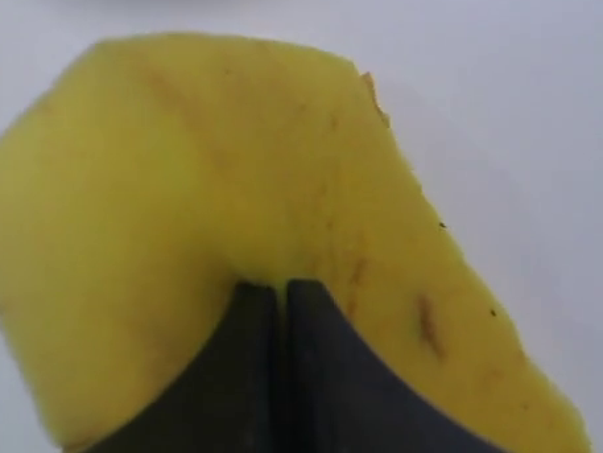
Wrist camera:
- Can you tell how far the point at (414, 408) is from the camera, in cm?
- 7.7 centimetres
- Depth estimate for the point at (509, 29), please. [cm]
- 18.5 centimetres
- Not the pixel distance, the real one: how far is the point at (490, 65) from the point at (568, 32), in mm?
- 22 millimetres
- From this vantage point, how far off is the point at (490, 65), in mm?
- 187 millimetres
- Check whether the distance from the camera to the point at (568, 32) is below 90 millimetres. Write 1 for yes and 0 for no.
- 0
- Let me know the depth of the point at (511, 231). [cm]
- 18.3 centimetres
